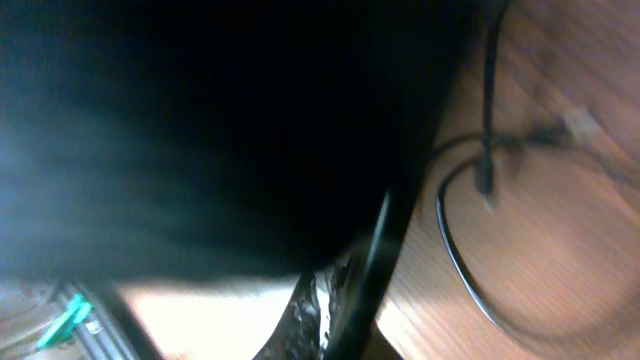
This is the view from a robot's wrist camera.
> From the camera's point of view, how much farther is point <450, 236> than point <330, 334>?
roughly 17.1 centimeters
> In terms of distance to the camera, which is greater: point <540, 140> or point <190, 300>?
point <190, 300>
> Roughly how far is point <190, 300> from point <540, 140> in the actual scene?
roughly 33.6 centimeters
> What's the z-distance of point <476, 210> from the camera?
roughly 22.8 centimeters
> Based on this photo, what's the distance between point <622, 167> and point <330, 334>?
roughly 22.9 centimeters
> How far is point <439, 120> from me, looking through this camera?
roughly 23.7 centimeters
